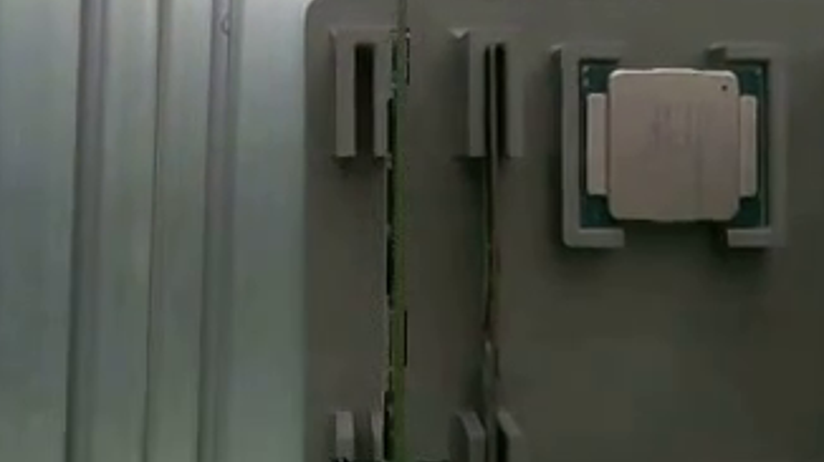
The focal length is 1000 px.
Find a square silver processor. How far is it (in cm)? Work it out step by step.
Position in the image: (678, 132)
Edges: (674, 71), (674, 220)
Span in the image = 220 - 71 = 149 px
Physical span ≈ 4.2 cm
Distance from the camera = focal length * physical span / span in the image = 1000 * 4.2 / 149 = 28.2 cm
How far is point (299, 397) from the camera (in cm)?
29.4
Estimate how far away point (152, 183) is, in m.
0.299
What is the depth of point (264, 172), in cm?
29.7
